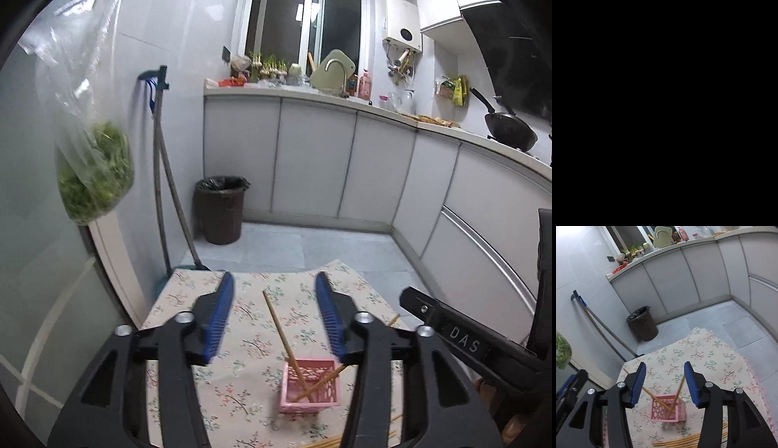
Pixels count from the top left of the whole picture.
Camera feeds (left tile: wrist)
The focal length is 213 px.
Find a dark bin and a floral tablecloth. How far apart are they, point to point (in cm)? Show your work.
Dark bin: pixel (221, 210), depth ≈ 96.8 cm
Floral tablecloth: pixel (248, 331), depth ≈ 37.8 cm
Offset across the image ≈ 34.1 cm
Depth offset = 96.8 - 37.8 = 59.0 cm
Straight-line distance = √(offset across the image² + depth offset²) = √(34.1² + 59.0²) = 68.1 cm
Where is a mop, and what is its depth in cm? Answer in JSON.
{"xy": [169, 172], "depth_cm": 55.2}
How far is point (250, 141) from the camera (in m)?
1.045
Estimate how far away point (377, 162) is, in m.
1.071
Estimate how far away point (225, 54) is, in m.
1.030
